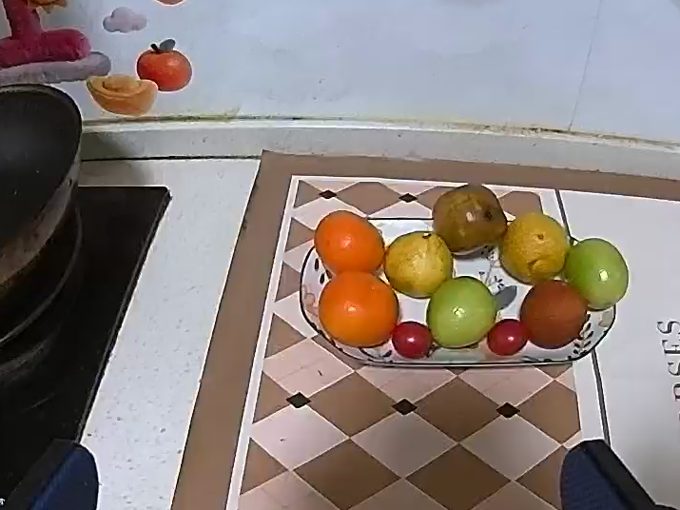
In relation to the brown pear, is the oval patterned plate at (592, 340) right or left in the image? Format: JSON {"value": "right"}
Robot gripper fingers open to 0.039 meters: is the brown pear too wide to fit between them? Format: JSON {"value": true}
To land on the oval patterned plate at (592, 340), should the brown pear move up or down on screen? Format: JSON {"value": "down"}
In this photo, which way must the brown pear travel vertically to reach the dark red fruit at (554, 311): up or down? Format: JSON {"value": "down"}
